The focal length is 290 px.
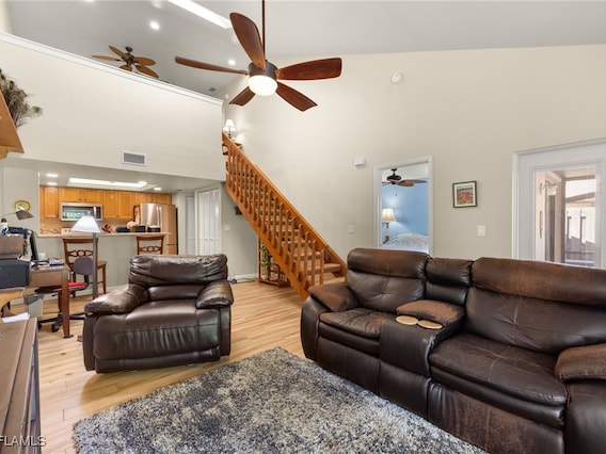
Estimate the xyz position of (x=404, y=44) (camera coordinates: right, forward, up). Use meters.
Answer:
(1.26, 3.52, 2.25)

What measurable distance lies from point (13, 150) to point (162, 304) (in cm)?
214

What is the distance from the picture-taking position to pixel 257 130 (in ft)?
21.1

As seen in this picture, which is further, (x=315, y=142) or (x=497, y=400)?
(x=315, y=142)

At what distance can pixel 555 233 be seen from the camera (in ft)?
9.27

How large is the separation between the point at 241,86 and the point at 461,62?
5.27 metres

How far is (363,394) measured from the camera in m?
2.09

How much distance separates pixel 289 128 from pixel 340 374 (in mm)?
4468

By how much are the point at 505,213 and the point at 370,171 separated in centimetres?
183

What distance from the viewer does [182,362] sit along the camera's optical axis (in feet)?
8.17

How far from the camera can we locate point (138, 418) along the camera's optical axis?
188 centimetres

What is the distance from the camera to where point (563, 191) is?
278 centimetres

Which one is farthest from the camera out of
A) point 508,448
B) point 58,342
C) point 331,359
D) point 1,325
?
point 58,342

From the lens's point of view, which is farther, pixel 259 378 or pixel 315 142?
pixel 315 142

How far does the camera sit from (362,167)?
437cm

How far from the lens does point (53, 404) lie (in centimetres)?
207

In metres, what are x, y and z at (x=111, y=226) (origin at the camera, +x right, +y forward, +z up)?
(-4.85, 7.57, 0.02)

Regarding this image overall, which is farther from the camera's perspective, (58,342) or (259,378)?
(58,342)

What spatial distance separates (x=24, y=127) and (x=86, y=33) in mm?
2641

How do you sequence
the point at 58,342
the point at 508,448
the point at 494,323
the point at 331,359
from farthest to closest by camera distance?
the point at 58,342, the point at 331,359, the point at 494,323, the point at 508,448

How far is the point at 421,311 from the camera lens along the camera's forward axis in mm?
2085

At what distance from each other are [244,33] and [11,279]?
248 centimetres

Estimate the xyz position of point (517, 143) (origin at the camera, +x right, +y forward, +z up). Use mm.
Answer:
(2242, 2932, 872)
